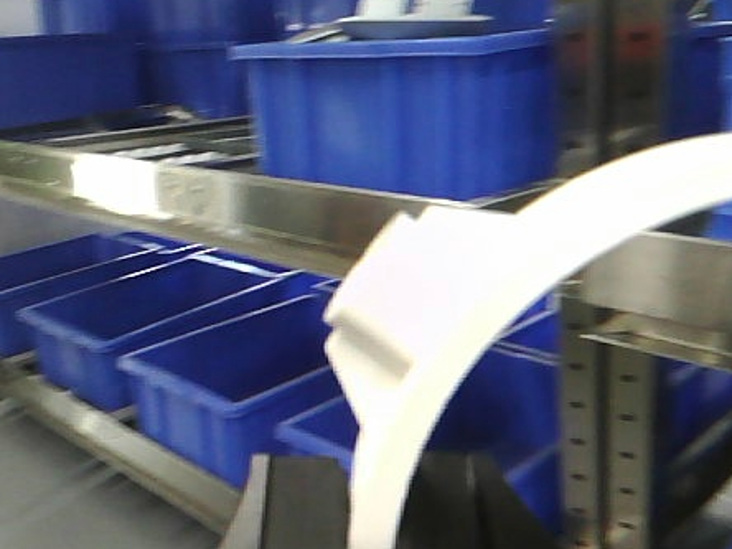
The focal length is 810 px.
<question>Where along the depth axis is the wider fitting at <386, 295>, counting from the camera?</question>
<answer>Roughly 11 cm.</answer>
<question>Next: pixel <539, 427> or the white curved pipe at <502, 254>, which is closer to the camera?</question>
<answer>It looks like the white curved pipe at <502, 254> is nearer.</answer>
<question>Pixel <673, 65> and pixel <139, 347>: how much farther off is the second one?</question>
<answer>Around 86 cm deeper.</answer>
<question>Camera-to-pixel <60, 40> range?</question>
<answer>168 cm from the camera.</answer>
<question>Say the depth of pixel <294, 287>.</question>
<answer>It's roughly 190 cm from the lens.</answer>
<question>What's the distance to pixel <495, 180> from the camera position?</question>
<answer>Approximately 84 cm.</answer>
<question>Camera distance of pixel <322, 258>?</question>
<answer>Roughly 93 cm.</answer>
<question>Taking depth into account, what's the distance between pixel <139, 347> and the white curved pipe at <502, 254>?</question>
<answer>Approximately 160 cm.</answer>
